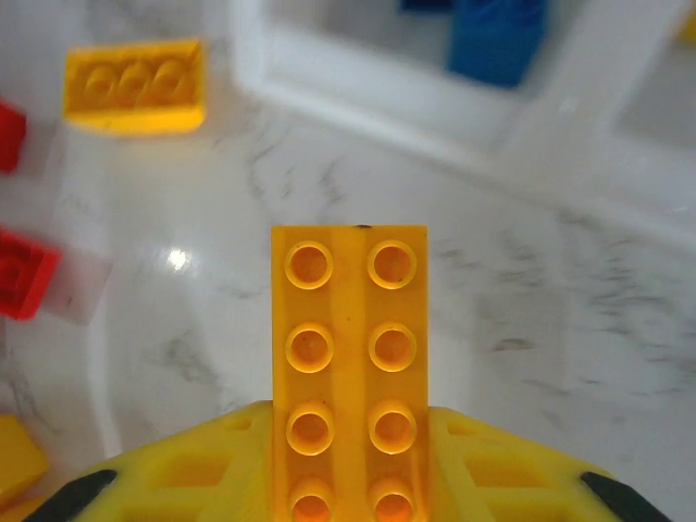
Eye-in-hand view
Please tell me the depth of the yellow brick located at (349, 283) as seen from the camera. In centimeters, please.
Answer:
8.2 cm
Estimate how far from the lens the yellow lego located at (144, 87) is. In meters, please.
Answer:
0.184 m
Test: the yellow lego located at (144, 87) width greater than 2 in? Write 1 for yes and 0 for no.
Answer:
0
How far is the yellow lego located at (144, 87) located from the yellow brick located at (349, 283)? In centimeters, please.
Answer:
15.7 cm
